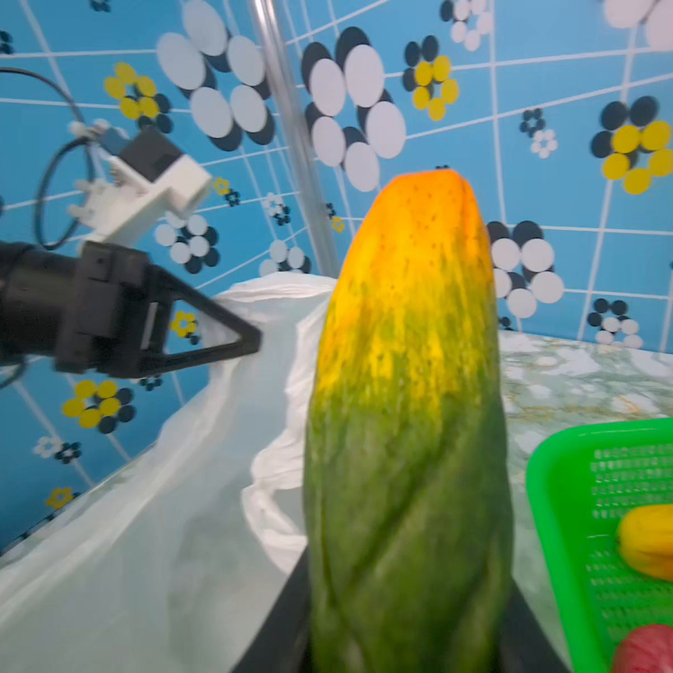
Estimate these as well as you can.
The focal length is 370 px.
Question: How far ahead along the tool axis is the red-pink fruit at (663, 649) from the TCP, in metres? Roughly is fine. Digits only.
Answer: 0.06

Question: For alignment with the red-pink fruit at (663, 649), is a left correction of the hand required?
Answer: nope

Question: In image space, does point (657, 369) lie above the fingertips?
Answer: yep

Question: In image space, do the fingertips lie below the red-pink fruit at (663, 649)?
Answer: nope

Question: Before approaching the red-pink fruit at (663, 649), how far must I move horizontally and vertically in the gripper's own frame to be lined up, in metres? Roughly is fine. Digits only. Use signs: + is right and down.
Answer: [0.17, 0.18]

